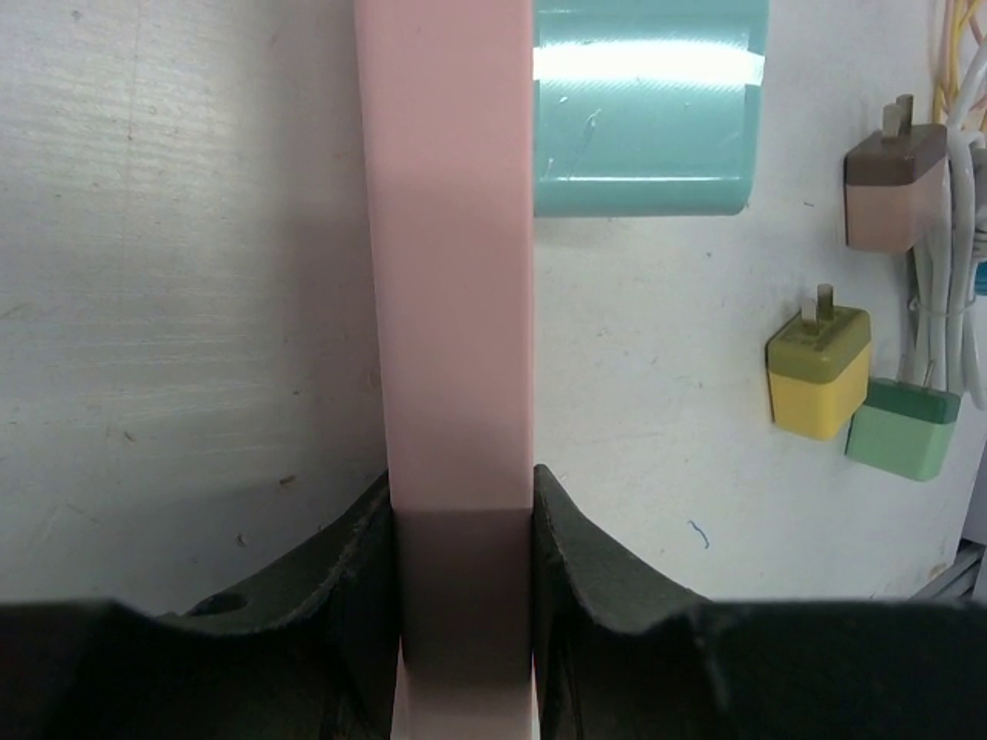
### Which edge of the teal plug at pixel (902, 427), right or left as the camera sees it, should a person grab to hold it at the end nearest the gripper?
A. right
B. left
B.

### If a scanner bar swept this photo starting at its right side, which would it pass over later, the teal plug at pixel (902, 427) or the pale pink power strip?
A. the teal plug
B. the pale pink power strip
B.

### Which piece, right or left, would the yellow plug at pixel (821, 353) land in if the picture were sliced top to bottom at a point between the yellow plug at pixel (821, 353) and the pale pink power strip?
A. right
B. left
A.

### Which of the pale pink power strip or the teal plug at pixel (902, 427) would a ball rolled straight from the camera at constant speed hit first, if aimed at each in turn?
A. the pale pink power strip
B. the teal plug
A.

### With view-space z negative in front of the camera, would the pale pink power strip or the teal plug at pixel (902, 427) have a z of greater magnitude? Choose the teal plug at pixel (902, 427) or the pale pink power strip.
A. the pale pink power strip
B. the teal plug
B.

